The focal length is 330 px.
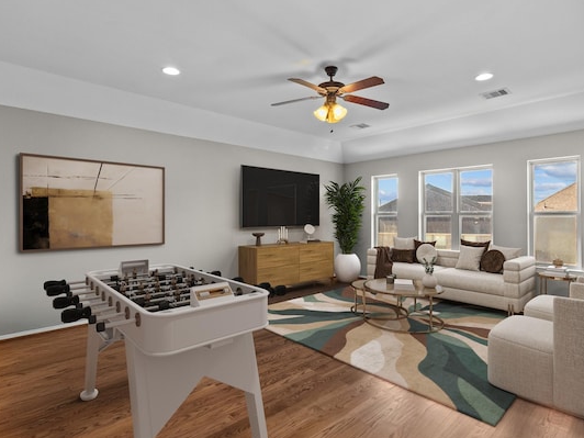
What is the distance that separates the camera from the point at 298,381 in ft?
8.68

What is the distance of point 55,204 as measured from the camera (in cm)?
386

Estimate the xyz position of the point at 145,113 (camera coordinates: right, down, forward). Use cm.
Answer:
(-193, -139, 445)

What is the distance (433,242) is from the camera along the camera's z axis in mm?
5708

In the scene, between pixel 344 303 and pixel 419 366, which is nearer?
pixel 419 366

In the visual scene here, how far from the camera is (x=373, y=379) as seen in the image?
104 inches

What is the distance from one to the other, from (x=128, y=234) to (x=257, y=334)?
2.16 metres

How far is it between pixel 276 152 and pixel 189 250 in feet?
7.75

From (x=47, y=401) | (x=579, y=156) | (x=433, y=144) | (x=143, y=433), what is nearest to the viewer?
(x=143, y=433)

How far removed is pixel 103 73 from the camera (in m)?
3.65

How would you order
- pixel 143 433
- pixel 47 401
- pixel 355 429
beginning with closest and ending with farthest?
pixel 143 433
pixel 355 429
pixel 47 401

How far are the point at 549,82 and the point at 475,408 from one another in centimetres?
359

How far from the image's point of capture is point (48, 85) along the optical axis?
374 centimetres

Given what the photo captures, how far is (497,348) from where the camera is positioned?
2.42m

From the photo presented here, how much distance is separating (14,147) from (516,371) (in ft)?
16.8

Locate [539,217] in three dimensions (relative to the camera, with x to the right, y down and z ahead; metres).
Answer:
(3.70, -0.01, 4.83)

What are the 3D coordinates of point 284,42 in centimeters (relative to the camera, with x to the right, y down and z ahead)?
(-6, -155, 291)

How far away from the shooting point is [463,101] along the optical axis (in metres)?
4.33

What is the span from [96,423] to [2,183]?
112 inches

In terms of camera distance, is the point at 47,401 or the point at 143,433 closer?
the point at 143,433

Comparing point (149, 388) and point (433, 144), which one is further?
point (433, 144)

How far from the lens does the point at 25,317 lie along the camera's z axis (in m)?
3.73

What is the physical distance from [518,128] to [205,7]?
4579 mm
